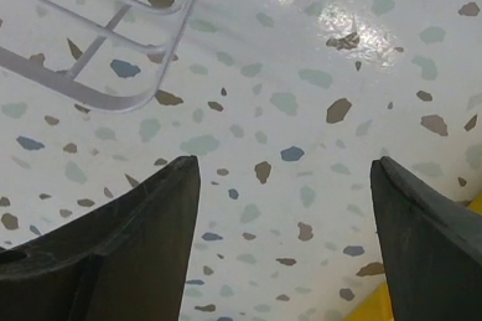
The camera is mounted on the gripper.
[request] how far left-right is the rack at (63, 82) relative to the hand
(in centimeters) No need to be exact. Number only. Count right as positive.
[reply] -8
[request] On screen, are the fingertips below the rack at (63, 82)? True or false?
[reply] true
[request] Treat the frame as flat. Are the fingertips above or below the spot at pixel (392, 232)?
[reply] above
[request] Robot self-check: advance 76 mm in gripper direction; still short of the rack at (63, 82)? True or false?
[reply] false
